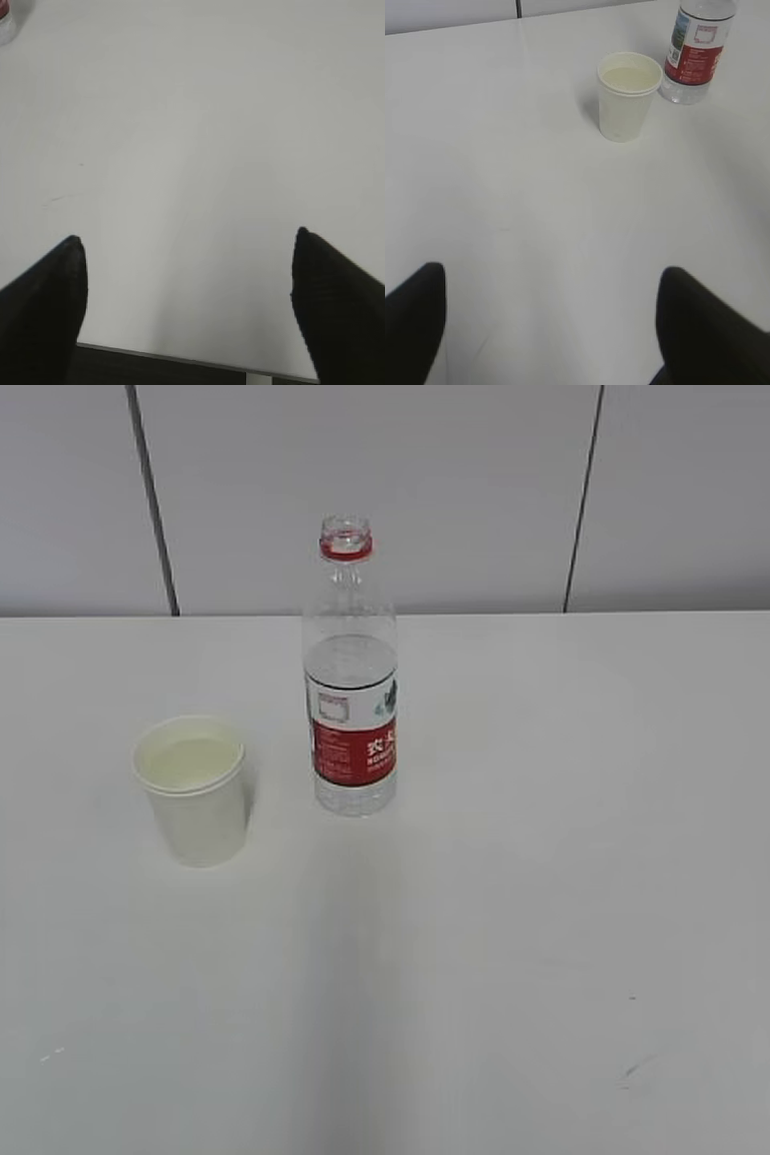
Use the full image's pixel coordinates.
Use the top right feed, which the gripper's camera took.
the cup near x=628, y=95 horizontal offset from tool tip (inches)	3.2 to the right
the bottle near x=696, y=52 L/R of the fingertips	right
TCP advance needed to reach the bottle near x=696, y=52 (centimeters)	39.7
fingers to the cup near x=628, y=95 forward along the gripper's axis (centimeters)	31.9
